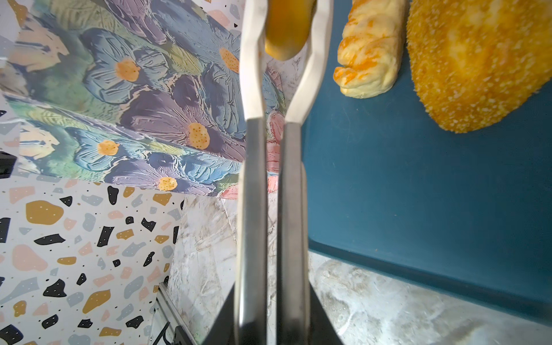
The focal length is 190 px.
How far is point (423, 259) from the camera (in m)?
0.160
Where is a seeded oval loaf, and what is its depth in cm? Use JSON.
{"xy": [478, 59], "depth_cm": 12.6}
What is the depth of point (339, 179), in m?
0.229
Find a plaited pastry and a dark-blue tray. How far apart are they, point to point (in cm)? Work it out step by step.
Plaited pastry: pixel (370, 59), depth ≈ 18.3 cm
Dark-blue tray: pixel (418, 194), depth ≈ 17.1 cm
Offset in the image plane ≈ 12.4 cm
Depth offset = 18.3 − 17.1 = 1.2 cm
Total distance = √(offset in the image plane² + depth offset²) = √(12.4² + 1.2²) = 12.5 cm
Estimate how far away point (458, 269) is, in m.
0.145
